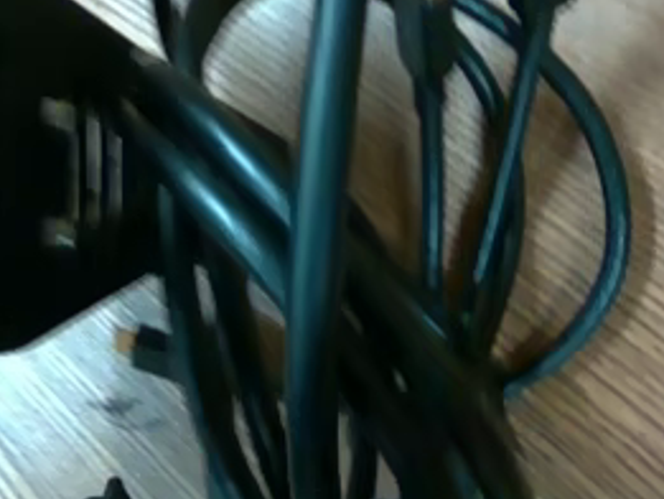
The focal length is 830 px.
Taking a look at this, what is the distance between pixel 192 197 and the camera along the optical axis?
0.124m

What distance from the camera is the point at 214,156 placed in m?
0.122

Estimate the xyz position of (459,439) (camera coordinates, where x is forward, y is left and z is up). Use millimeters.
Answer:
(115, -17, -26)

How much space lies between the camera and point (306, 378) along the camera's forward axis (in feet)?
0.341

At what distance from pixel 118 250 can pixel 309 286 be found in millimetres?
59

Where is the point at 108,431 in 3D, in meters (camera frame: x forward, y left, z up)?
(0.242, 0.067, -0.054)

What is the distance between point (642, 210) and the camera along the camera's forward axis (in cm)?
19.5

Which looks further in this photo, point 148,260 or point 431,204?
point 431,204

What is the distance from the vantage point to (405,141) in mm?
214

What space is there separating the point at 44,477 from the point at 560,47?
0.193m

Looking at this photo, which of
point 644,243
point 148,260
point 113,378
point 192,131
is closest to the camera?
point 192,131

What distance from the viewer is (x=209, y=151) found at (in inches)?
4.82

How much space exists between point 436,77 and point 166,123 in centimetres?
7.7

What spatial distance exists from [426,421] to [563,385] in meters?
0.095

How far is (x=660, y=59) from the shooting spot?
19.5 cm

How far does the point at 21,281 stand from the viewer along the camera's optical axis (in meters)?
0.133

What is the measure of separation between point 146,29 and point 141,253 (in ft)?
0.382

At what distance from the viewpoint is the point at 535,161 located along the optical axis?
20.4cm

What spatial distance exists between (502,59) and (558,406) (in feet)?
0.276

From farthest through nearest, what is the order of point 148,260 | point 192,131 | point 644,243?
point 644,243
point 148,260
point 192,131

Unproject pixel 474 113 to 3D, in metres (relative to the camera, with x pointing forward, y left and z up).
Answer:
(0.209, -0.035, 0.034)

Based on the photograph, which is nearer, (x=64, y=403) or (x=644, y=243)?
(x=644, y=243)

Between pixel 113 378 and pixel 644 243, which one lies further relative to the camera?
pixel 113 378
